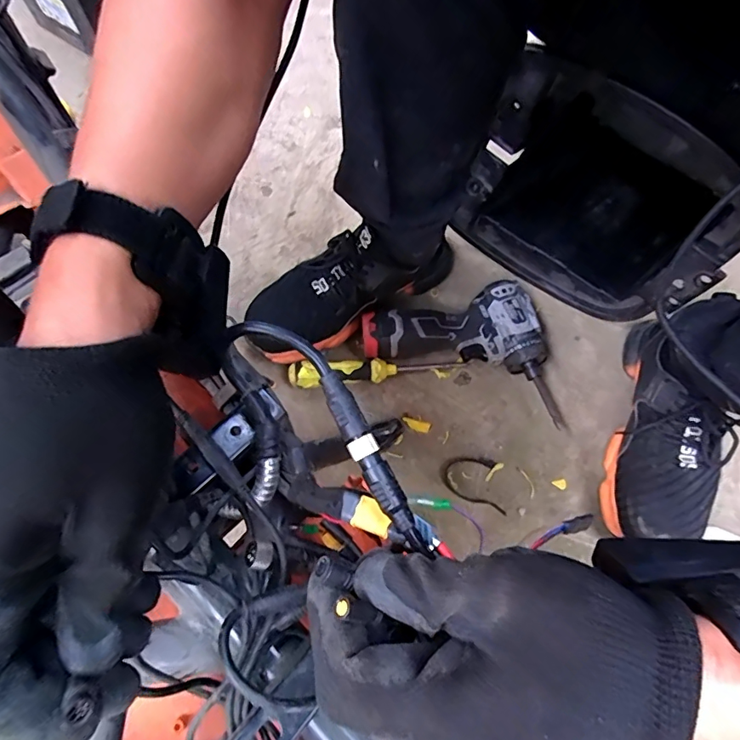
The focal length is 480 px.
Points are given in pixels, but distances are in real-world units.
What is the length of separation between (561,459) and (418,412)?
166 mm

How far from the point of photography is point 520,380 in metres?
0.565

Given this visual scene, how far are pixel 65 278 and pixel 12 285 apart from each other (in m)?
0.157

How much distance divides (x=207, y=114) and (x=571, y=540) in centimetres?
48.9

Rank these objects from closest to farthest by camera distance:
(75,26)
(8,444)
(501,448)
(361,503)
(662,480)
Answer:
1. (8,444)
2. (361,503)
3. (662,480)
4. (501,448)
5. (75,26)

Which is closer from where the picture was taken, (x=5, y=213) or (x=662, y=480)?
(x=5, y=213)

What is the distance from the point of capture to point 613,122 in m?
0.430

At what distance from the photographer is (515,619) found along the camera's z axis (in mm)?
159

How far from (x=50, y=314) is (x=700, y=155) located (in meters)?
0.492

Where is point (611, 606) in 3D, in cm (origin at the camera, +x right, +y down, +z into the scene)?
(8.0, 7.9, 15.9)

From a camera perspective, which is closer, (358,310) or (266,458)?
(266,458)

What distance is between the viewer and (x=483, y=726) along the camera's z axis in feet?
0.497

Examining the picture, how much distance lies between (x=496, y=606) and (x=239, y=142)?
0.825 feet

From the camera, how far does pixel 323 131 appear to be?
701 millimetres

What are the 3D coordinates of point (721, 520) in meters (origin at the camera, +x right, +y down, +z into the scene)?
(0.376, 0.161, 0.510)

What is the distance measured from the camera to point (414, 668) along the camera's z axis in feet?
0.546

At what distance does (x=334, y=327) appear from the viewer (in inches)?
20.94

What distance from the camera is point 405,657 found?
0.170m

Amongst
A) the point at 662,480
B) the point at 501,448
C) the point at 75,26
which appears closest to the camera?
the point at 662,480

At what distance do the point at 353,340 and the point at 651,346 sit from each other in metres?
0.330

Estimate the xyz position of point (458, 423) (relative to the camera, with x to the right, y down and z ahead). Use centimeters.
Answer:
(10.1, 6.0, 54.2)

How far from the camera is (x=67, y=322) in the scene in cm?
16.6

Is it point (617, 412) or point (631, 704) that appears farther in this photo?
point (617, 412)
